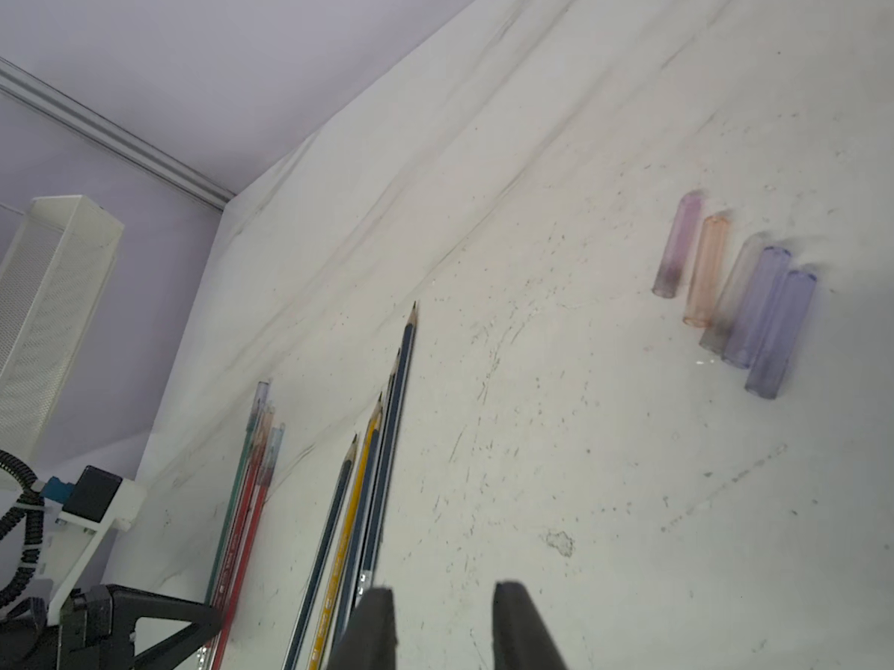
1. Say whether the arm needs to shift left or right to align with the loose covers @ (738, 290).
right
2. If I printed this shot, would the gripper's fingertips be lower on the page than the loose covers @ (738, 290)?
yes
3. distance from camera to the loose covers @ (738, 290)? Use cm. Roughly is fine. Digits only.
21
